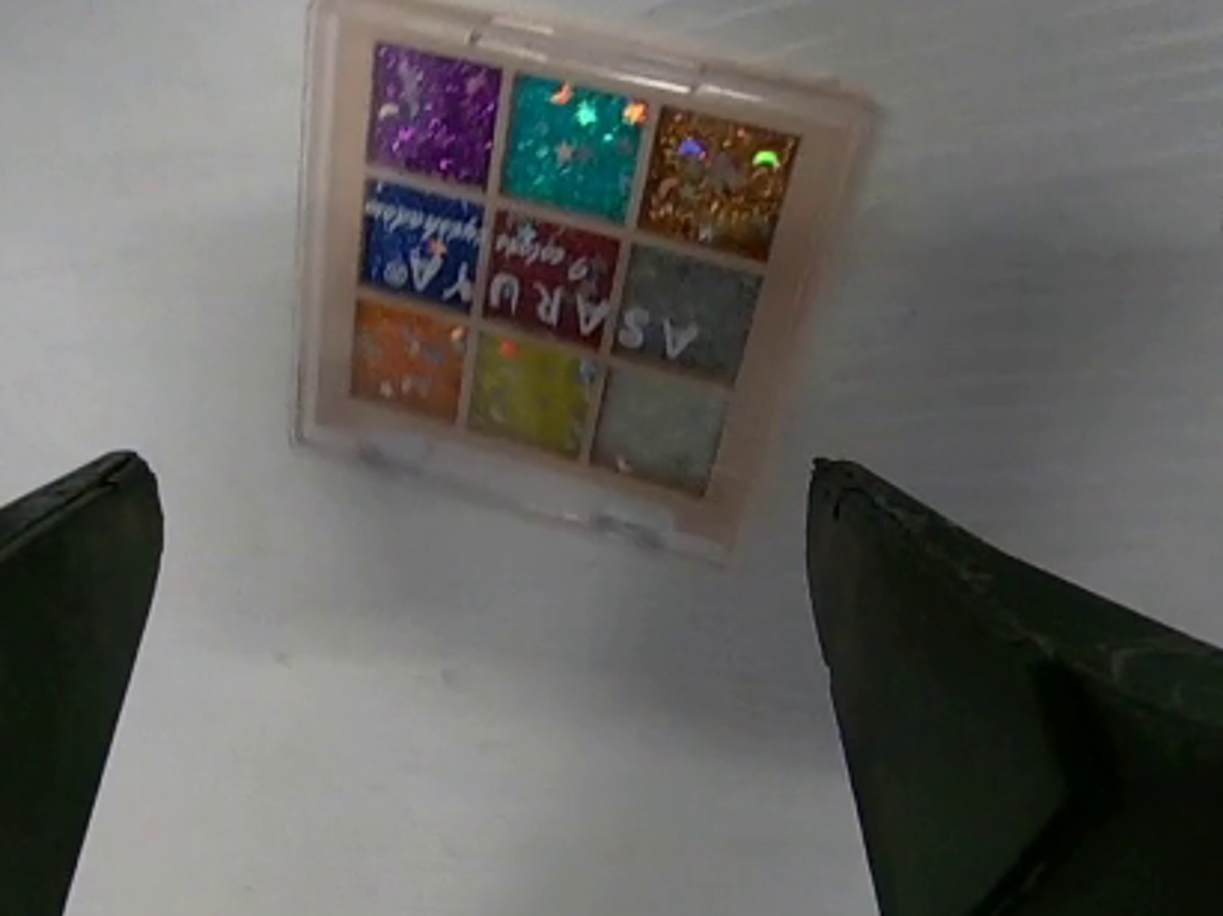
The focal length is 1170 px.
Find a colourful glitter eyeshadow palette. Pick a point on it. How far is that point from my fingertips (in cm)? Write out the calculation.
Where the fingertips would meet: pixel (477, 484), depth ≈ 14.9 cm
Colourful glitter eyeshadow palette: pixel (572, 224), depth ≈ 15.9 cm
Ahead = object depth − fingertip depth = 15.9 − 14.9 = 1.0 cm
Right of the fingertips ≈ 1.3 cm
Down from the fingertips ≈ -3.4 cm
Total distance = √(ahead² + right² + down²) = √(1.0² + 1.3² + (-3.4)²) = 3.8 cm
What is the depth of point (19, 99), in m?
0.18
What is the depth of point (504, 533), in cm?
19.2
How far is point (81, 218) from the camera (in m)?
0.19
